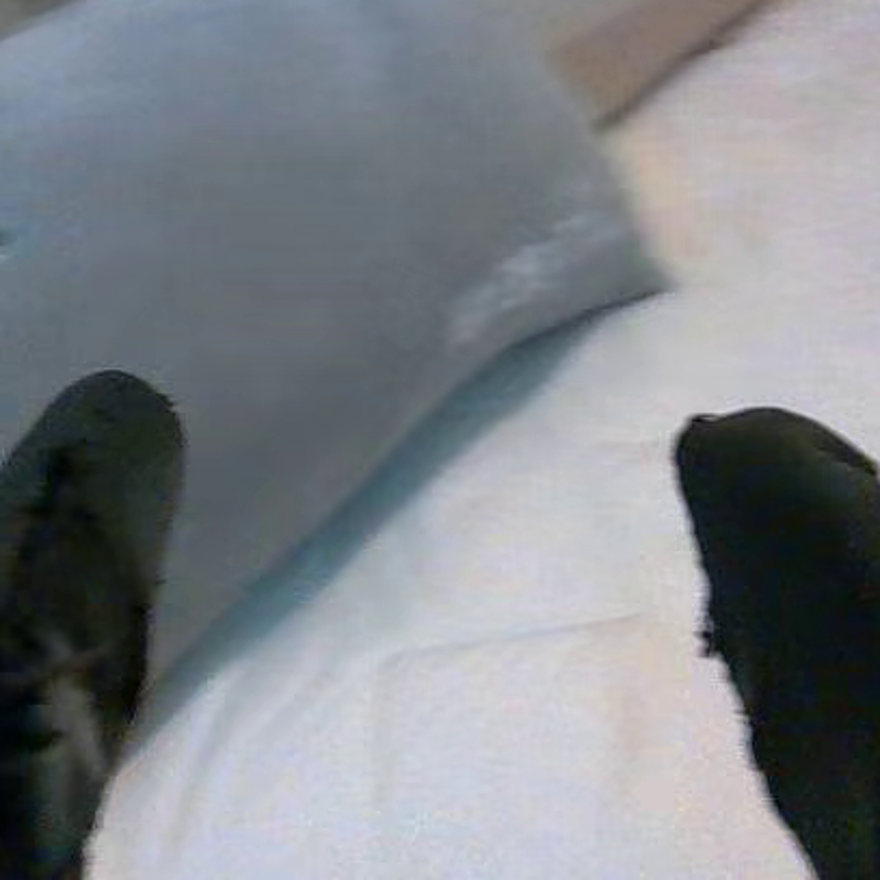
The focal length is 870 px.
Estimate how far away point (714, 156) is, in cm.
56.1
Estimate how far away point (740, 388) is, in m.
0.372
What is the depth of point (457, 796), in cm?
24.4
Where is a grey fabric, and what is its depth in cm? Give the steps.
Pixel: (284, 187)
Edges: (47, 19), (243, 587)
Apparent size = √((243 − 47)² + (587 − 19)²) = 601 px
True size ≈ 20.9 cm
Distance = focal length × true size / apparent size = 870 × 20.9 / 601 = 30.3 cm
